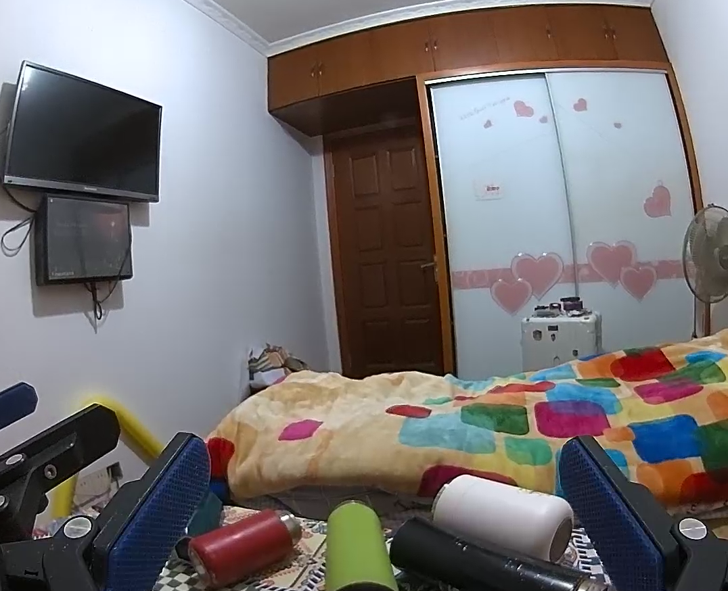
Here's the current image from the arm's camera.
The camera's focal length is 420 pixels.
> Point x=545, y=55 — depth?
198.5 cm
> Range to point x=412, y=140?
293.8 cm
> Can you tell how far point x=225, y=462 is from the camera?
86.4 cm
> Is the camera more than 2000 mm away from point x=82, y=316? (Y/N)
N
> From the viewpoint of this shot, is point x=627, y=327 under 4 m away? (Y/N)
Y
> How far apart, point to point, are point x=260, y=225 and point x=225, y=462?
182.7 cm
